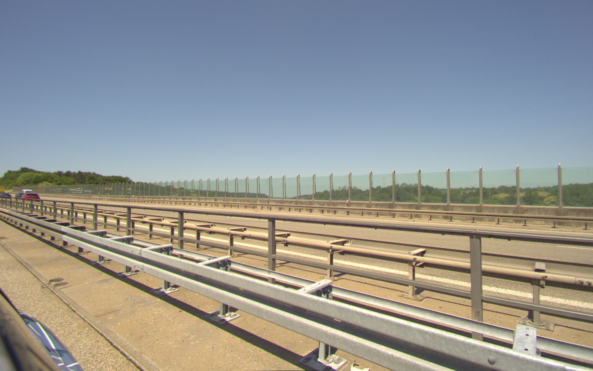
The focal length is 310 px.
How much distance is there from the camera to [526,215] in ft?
58.0

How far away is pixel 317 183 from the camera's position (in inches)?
1165

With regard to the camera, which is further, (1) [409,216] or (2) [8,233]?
(1) [409,216]

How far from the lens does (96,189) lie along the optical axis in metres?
71.9

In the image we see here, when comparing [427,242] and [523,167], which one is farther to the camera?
[523,167]

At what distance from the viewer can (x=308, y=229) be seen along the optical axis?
14835 mm

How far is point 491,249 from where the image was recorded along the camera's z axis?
930 cm

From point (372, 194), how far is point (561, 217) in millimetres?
11817

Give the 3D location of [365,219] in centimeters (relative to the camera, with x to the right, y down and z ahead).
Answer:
(568, 262, 2364)

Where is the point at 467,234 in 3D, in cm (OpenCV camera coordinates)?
(758, 211, 1330)

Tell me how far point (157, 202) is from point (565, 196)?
48.1 metres

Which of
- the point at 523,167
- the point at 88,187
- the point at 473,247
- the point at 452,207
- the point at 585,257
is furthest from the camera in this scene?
the point at 88,187

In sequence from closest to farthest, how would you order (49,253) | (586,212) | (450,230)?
1. (49,253)
2. (450,230)
3. (586,212)

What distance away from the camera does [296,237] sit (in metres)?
11.4

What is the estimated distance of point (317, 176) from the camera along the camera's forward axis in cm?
2964

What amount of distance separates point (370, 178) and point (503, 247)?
636 inches

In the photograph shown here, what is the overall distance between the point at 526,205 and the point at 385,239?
1328 centimetres

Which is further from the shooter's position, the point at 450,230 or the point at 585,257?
the point at 450,230

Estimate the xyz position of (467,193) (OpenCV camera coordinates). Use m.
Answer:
(11.90, 0.61, 20.93)

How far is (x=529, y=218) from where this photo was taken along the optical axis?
17588 mm

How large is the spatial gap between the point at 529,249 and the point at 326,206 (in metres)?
19.6

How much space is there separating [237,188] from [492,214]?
26.5 m

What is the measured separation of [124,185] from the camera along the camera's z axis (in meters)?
61.6
